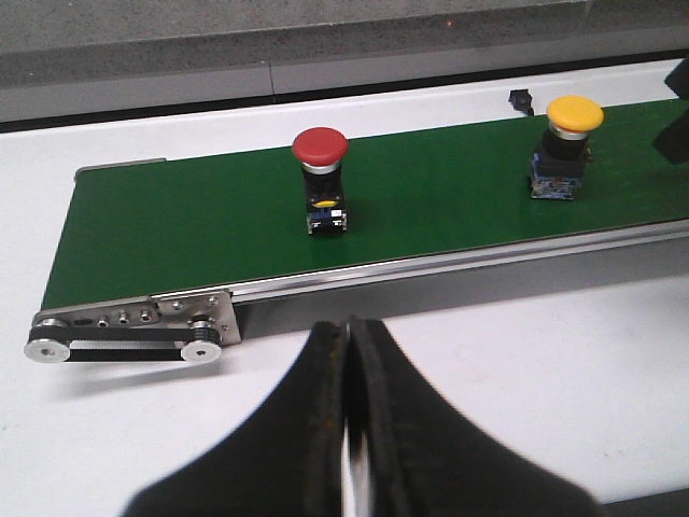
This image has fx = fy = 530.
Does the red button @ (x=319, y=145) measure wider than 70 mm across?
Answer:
no
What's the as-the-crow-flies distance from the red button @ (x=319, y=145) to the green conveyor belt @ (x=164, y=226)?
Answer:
15.1 cm
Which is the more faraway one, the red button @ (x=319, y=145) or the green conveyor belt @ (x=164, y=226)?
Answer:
the green conveyor belt
